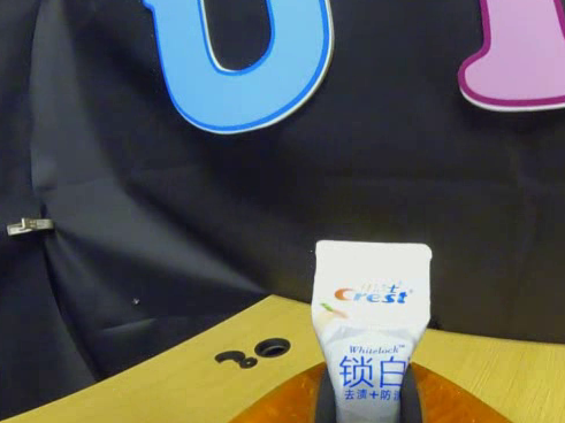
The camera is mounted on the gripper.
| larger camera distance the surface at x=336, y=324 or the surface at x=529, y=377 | the surface at x=529, y=377 |
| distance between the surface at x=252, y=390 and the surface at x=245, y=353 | 9 centimeters |
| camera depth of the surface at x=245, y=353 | 51 centimeters |
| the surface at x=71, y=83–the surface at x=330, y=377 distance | 83 centimeters |
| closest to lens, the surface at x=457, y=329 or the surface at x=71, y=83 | the surface at x=457, y=329 |
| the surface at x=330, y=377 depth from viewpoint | 12 centimeters |
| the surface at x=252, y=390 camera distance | 43 centimeters |
